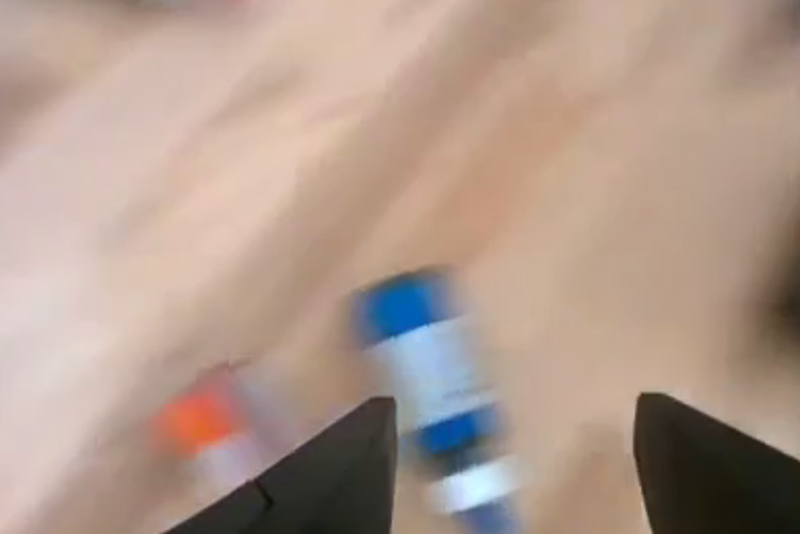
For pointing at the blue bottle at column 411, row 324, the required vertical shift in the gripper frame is down.
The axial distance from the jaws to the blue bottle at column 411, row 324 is 15 centimeters.
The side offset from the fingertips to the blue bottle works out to 3 centimeters left.
